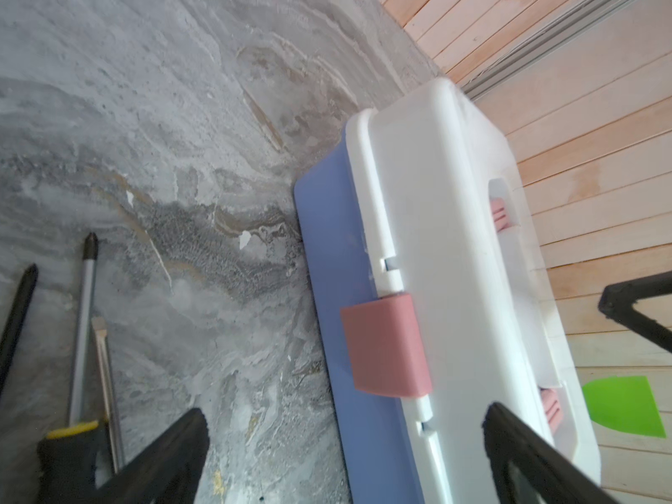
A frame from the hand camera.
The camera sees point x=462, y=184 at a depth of 13.4 centimetres.
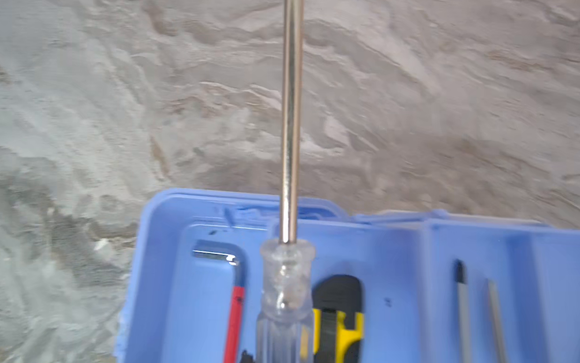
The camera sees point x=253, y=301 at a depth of 27.7 centimetres.
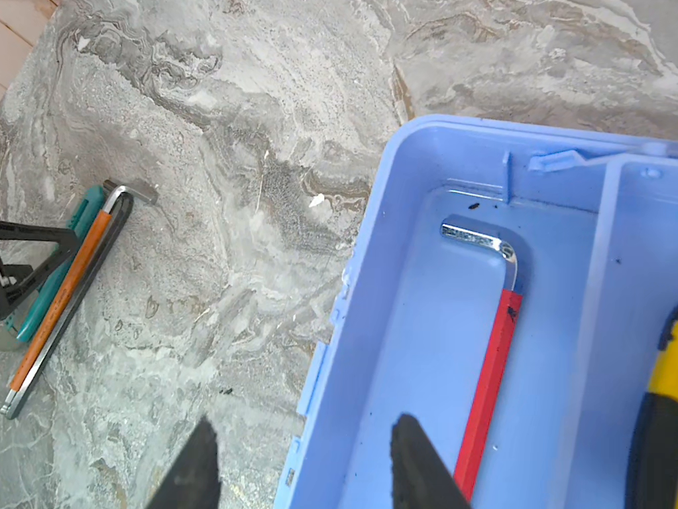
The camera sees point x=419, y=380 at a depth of 26.9 centimetres.
